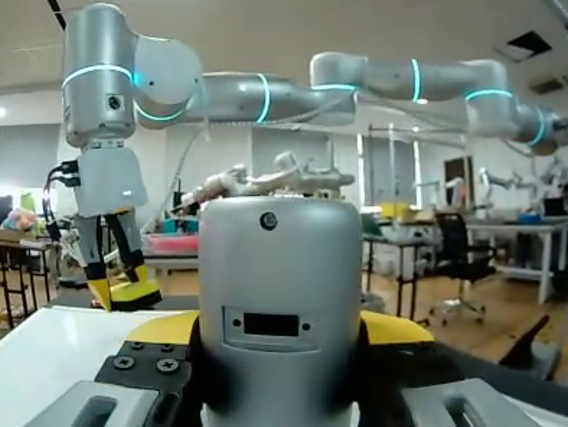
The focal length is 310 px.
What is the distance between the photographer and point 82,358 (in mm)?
319

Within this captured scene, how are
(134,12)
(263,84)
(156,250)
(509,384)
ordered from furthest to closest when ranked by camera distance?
(134,12), (156,250), (263,84), (509,384)

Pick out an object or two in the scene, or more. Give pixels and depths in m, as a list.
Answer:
- probe (278, 319): 0.077 m

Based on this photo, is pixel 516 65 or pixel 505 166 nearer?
pixel 516 65

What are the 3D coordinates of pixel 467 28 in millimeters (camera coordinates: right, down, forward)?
(1819, -1766, 2180)

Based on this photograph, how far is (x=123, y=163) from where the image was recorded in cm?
33.0

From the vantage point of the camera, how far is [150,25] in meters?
2.233

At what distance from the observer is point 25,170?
3.801 meters

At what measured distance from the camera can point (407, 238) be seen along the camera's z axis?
2.171m

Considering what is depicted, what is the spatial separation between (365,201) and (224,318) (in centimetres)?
554.1

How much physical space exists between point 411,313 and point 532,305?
1.325m

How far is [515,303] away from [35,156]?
6.899 m

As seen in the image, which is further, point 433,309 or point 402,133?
point 402,133

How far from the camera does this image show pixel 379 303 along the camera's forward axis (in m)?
2.135

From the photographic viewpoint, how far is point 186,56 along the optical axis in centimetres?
38.3

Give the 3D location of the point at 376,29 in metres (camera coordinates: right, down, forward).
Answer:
(0.908, -1.759, 2.467)

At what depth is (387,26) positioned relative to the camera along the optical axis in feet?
7.883

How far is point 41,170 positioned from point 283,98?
535.0 cm
